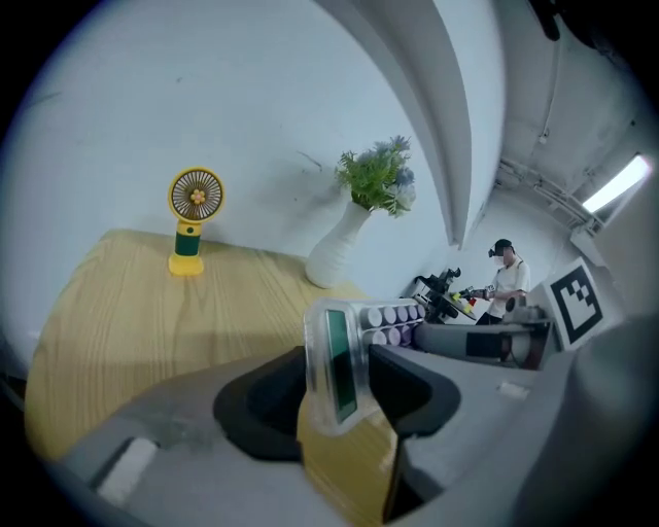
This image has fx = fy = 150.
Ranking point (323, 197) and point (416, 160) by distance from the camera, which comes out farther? Point (416, 160).
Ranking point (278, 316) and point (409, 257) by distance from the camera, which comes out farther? Point (409, 257).
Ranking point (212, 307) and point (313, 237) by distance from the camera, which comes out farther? Point (313, 237).
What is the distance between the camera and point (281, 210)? 34.9 cm.
